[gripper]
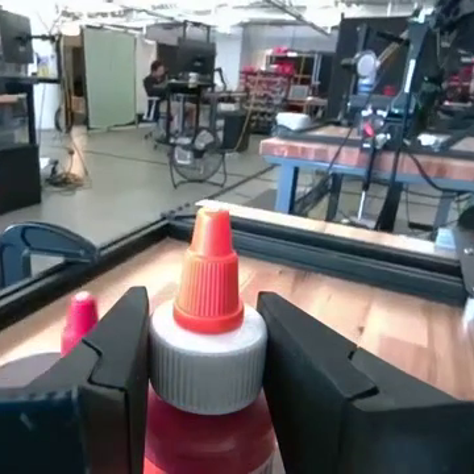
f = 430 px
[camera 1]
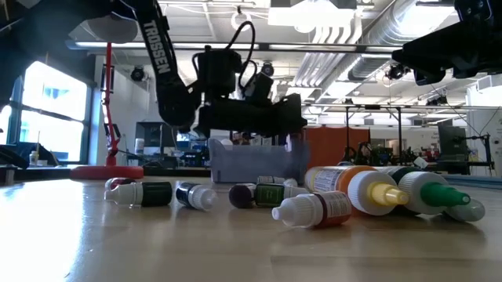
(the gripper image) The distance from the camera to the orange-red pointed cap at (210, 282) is 8.9 centimeters.
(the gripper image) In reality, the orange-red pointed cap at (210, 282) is 1.2 centimeters wide.
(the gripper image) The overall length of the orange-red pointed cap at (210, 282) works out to 2.6 centimeters.
